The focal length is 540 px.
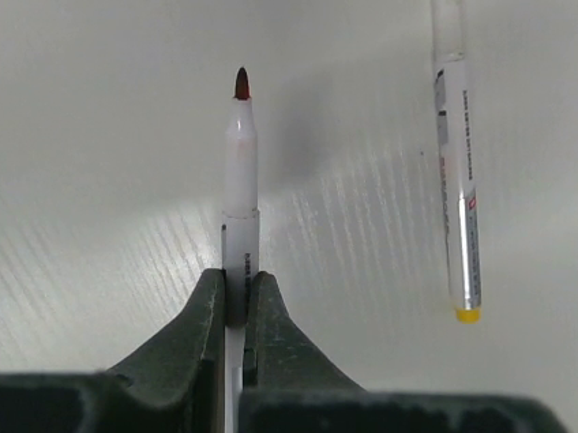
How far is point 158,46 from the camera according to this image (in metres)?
0.155

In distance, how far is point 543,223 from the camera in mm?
204

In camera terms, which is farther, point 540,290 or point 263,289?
point 540,290

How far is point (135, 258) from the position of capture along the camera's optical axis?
179 mm

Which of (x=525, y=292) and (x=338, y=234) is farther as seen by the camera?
(x=525, y=292)

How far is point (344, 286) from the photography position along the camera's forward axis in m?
0.198

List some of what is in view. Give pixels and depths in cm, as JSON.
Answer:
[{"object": "thin white pen", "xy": [239, 174], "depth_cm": 12.7}]

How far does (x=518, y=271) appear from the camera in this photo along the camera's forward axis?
210mm

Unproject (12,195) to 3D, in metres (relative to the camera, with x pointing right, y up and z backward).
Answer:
(-0.087, 0.007, -0.164)

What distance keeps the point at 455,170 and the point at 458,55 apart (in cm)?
3.8

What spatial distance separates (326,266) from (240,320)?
9.2 centimetres

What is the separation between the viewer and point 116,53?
0.153 m

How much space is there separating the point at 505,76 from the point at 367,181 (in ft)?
0.185

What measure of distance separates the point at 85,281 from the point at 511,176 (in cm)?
15.4

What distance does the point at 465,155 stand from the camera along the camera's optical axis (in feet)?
0.587

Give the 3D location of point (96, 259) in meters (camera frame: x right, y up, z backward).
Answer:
(-0.065, -0.014, -0.177)

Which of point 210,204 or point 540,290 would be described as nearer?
point 210,204

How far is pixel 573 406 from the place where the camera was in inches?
9.72
